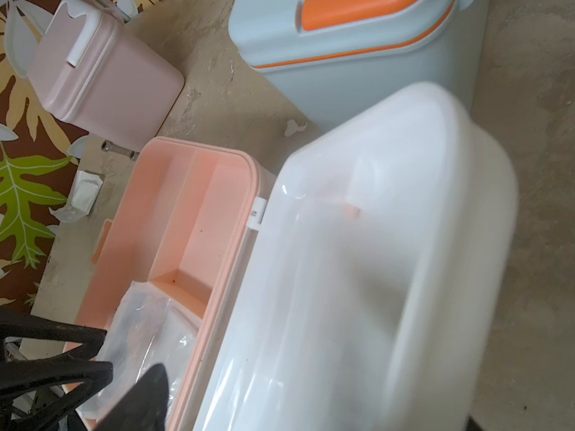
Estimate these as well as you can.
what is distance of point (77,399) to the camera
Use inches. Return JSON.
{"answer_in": 8.3}
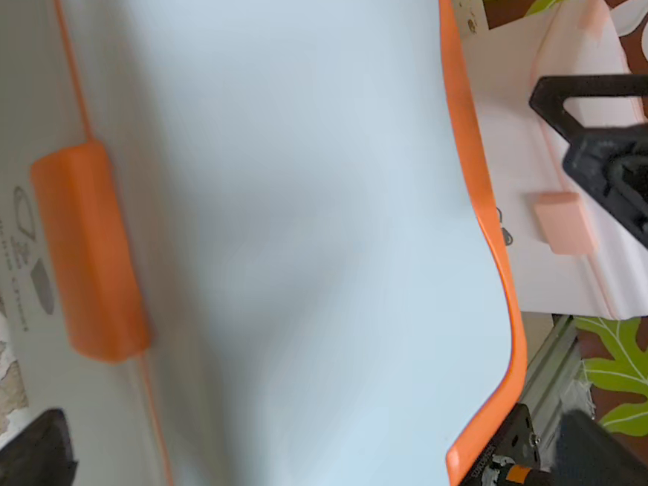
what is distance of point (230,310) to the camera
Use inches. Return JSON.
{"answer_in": 4.5}
